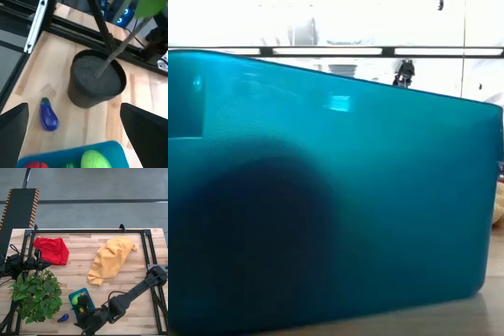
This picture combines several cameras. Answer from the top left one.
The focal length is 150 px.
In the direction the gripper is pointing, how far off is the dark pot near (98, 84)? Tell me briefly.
I'd say 19.0 cm.
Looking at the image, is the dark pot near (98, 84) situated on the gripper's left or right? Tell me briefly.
Right, that's it.
